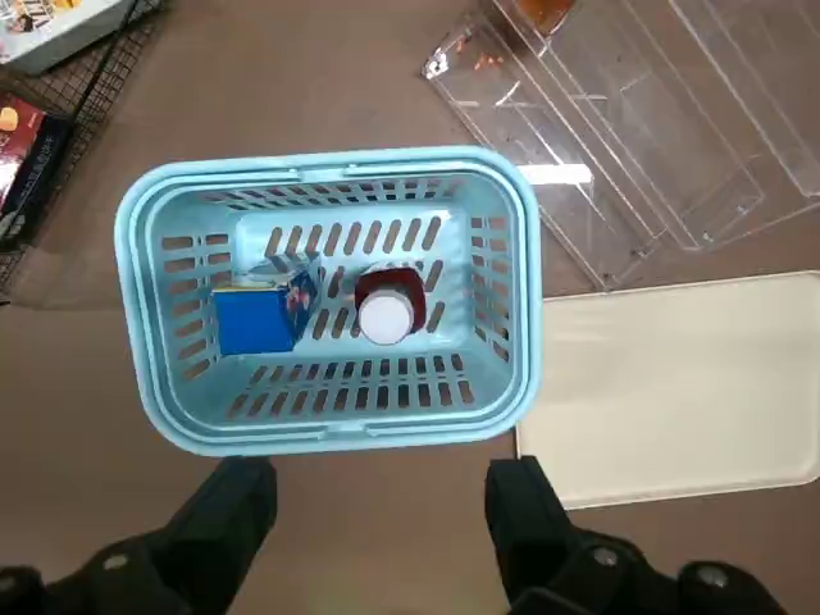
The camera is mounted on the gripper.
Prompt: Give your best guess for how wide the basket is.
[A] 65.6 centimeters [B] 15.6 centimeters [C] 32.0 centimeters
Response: C

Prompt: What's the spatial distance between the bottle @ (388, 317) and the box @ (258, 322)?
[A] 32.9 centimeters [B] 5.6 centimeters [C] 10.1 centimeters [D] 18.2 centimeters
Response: C

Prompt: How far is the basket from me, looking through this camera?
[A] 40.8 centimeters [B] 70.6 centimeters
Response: A

